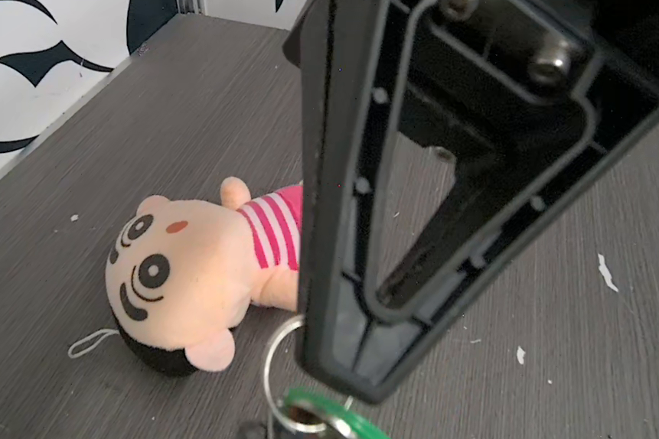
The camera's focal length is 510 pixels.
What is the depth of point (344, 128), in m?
0.094
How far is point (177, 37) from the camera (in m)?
0.736
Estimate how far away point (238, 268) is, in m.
0.344
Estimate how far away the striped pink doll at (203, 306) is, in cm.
31.8
